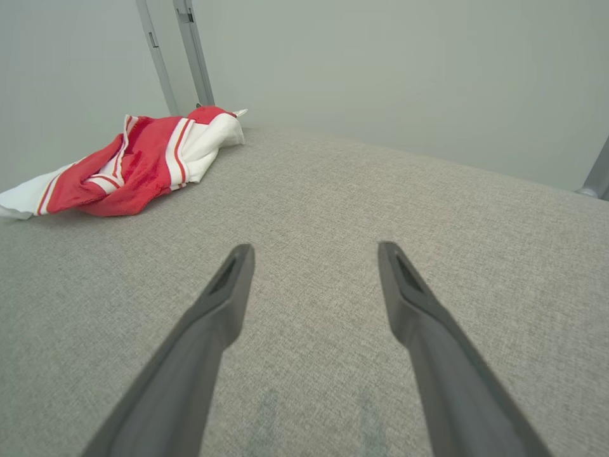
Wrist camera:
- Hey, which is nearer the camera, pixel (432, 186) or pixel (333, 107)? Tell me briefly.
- Looking at pixel (432, 186) and pixel (333, 107), the camera sits closer to pixel (432, 186).
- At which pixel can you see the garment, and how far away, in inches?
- (132, 162), 13.1 in
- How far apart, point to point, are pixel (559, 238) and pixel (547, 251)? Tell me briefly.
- The distance of pixel (559, 238) from pixel (547, 251) is about 1.0 in.
